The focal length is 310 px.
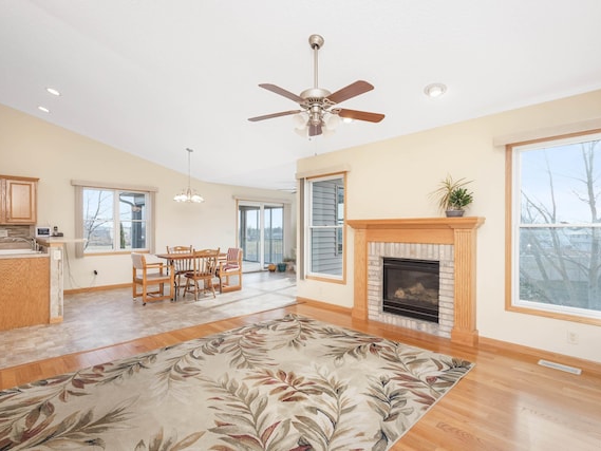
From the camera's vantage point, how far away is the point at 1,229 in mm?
5437

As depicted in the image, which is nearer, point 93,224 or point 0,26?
point 0,26

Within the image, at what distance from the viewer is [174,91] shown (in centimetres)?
416

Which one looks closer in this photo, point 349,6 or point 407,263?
point 349,6

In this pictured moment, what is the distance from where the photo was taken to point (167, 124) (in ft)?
17.1

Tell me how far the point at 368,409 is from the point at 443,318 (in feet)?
6.57

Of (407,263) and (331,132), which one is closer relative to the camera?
(331,132)

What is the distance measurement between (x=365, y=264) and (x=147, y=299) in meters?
3.87

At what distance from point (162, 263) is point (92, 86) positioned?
3.02 meters

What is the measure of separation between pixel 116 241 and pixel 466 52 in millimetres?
7208

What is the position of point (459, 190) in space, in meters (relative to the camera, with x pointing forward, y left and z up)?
(3.63, -1.88, 0.41)

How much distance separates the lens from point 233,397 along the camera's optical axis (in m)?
2.43

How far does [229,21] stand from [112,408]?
10.8ft

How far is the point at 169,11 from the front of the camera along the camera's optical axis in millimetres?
2739

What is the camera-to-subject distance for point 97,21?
10.0ft

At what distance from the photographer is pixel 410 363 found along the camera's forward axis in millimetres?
3062

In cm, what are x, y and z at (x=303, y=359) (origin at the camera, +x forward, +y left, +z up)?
(314, -3, -137)

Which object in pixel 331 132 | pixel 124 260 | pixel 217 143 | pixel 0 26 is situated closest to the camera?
pixel 331 132

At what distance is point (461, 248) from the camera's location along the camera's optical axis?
3.64m

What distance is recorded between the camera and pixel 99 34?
10.6 feet

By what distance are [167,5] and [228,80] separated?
1.06 m

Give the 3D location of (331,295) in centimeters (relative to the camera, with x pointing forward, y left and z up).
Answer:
(523, -52, -118)

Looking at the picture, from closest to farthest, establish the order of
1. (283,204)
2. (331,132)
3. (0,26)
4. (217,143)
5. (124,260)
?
(331,132), (0,26), (217,143), (124,260), (283,204)
